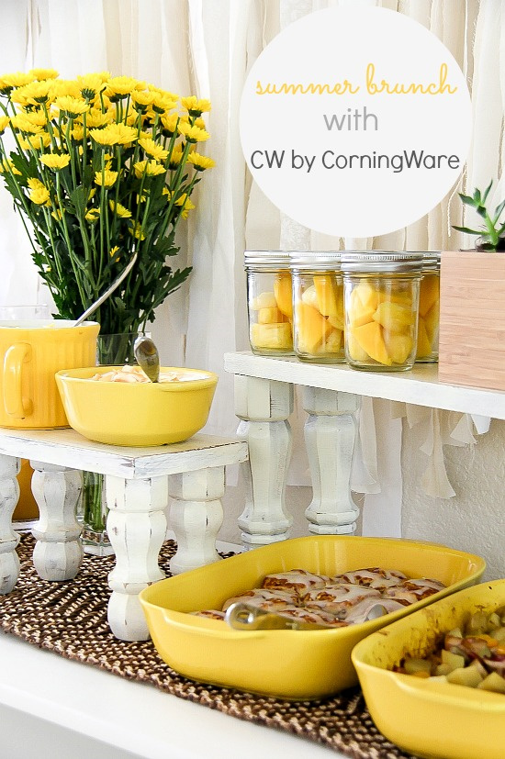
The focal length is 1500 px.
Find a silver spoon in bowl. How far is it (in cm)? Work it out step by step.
Location: (147, 357)
Endpoints: (140, 335), (156, 381)
Span in pixels = √((156 − 140)² + (381 − 335)²) = 49 px
True span ≈ 4.8 cm
Depth = focal length × true span / span in pixels = 1500 × 4.8 / 49 = 146.9 cm
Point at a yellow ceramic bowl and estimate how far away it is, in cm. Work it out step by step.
Location: (286, 648)
Endpoints: (156, 645), (484, 563)
Span in pixels = √((484 − 156)² + (645 − 563)²) = 338 px
True span ≈ 29.9 cm
Depth = focal length × true span / span in pixels = 1500 × 29.9 / 338 = 132.7 cm
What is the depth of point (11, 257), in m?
2.10
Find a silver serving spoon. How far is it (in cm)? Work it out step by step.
Location: (106, 292)
Endpoints: (75, 326), (136, 253)
Span in pixels = √((136 − 75)² + (326 − 253)²) = 95 px
True span ≈ 10.3 cm
Depth = focal length × true span / span in pixels = 1500 × 10.3 / 95 = 162.6 cm
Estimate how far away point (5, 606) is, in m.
1.56
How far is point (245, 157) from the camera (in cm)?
179.8
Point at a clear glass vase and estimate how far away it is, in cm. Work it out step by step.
Location: (93, 479)
Endpoints: (89, 552), (117, 334)
Span in pixels = √((117 − 89)² + (552 − 334)²) = 220 px
True span ≈ 26.1 cm
Depth = focal length × true span / span in pixels = 1500 × 26.1 / 220 = 178.0 cm
